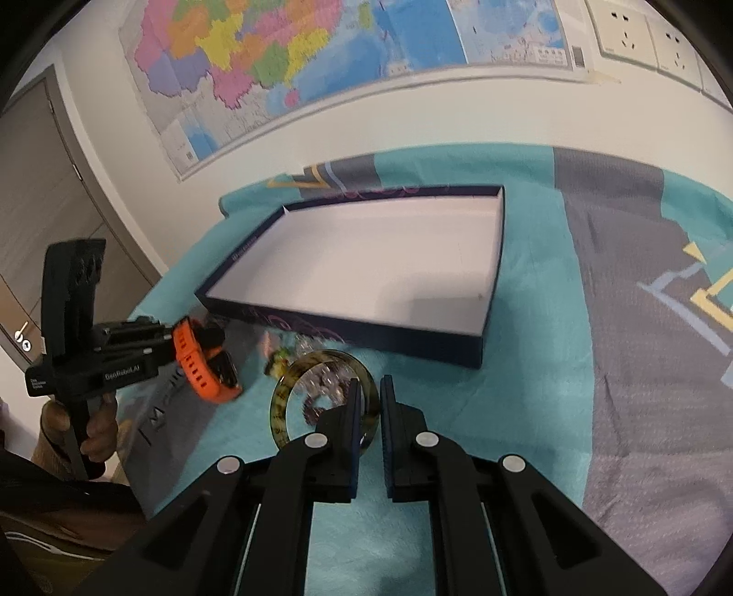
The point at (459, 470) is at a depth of 0.060 m.
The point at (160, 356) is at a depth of 0.152 m.
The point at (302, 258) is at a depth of 0.301 m.
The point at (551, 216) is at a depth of 0.220 m.
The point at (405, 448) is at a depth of 0.074 m.
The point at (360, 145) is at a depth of 0.379 m.
